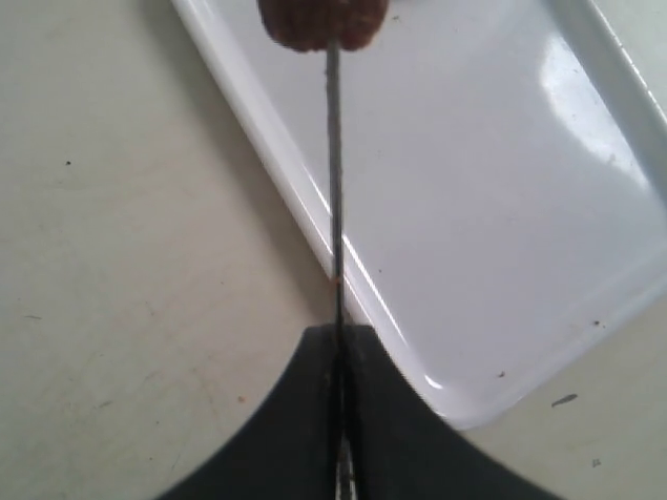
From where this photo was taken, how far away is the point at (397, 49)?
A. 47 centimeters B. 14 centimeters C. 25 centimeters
C
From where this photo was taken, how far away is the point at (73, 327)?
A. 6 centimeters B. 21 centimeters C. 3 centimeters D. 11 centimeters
B
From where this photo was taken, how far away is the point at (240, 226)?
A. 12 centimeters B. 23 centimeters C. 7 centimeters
B
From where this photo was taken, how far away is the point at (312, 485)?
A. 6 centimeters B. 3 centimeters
A
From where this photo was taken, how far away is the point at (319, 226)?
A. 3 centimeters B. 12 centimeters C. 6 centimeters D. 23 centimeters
D
